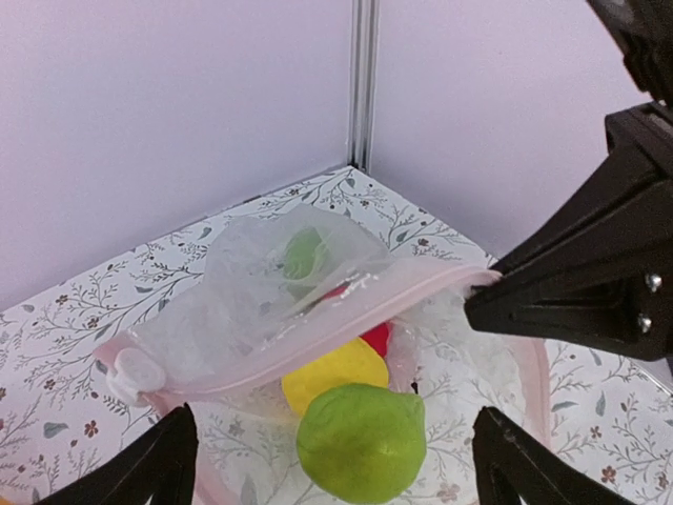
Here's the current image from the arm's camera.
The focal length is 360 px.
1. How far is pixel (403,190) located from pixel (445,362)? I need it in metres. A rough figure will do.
About 0.36 metres apart.
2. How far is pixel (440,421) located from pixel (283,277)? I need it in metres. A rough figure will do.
About 0.22 metres apart.
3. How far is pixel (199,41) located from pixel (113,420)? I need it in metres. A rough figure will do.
About 0.43 metres apart.
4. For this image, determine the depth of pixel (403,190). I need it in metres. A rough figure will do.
0.61 metres or so.
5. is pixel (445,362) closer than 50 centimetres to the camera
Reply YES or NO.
YES
